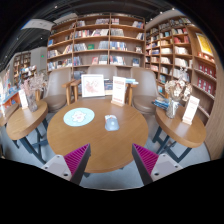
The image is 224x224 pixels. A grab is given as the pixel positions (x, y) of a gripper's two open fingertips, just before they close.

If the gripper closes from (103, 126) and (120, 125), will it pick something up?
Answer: Yes

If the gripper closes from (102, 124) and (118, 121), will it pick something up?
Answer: Yes

